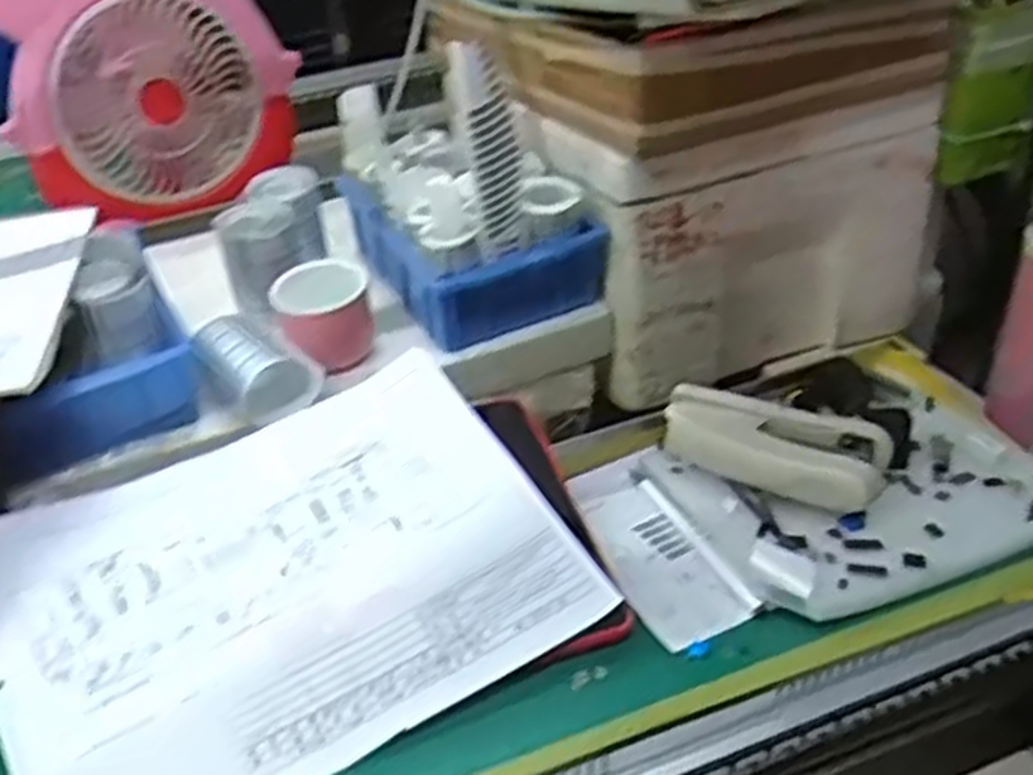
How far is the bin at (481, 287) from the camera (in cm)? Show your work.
Edges: (336, 184), (608, 233)
Actual size ≈ 20.1 cm
Size in the image = √((608 - 336)² + (233 - 184)²) = 276 px
Focal length ≈ 1000 px
Distance = focal length × actual size / size in the image = 1000 × 20.1 / 276 = 72.8 cm
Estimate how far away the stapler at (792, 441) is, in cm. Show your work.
Edges: (664, 414), (889, 469)
Actual size ≈ 13.0 cm
Size in the image = √((889 - 664)² + (469 - 414)²) = 232 px
Distance = focal length × actual size / size in the image = 1000 × 13.0 / 232 = 56.0 cm
